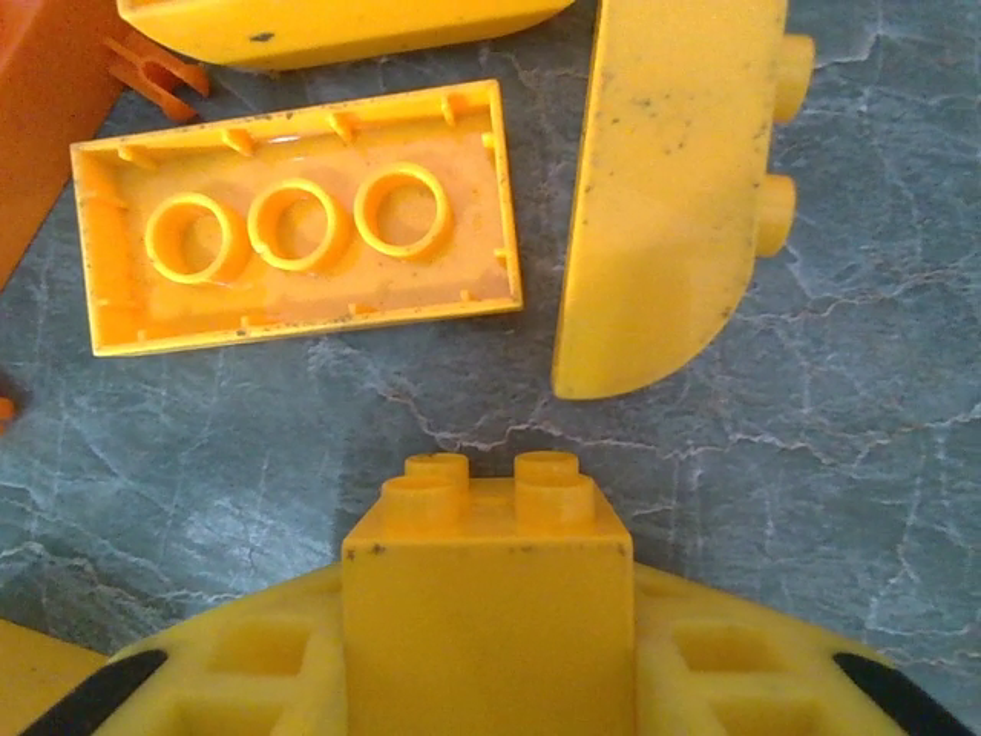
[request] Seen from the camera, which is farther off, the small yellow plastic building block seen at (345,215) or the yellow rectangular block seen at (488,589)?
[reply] The small yellow plastic building block
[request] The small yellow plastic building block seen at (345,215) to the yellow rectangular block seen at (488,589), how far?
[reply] 2.2 inches
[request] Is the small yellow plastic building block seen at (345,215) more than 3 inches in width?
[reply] Nope
